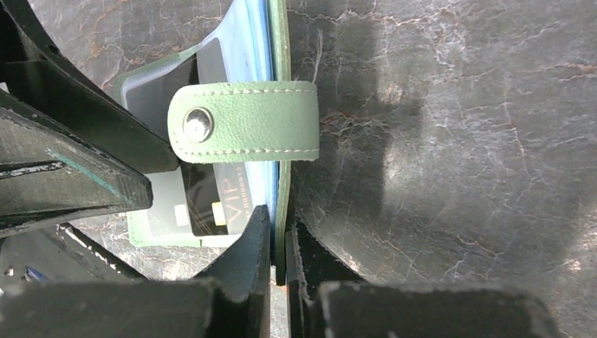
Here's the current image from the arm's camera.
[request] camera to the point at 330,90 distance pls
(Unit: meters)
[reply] 0.151 m
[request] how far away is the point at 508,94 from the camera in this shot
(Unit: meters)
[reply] 0.117 m
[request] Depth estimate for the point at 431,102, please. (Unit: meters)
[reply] 0.130 m
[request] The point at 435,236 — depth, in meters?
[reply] 0.133 m
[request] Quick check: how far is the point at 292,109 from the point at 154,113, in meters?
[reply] 0.127 m
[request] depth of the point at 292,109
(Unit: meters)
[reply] 0.102 m
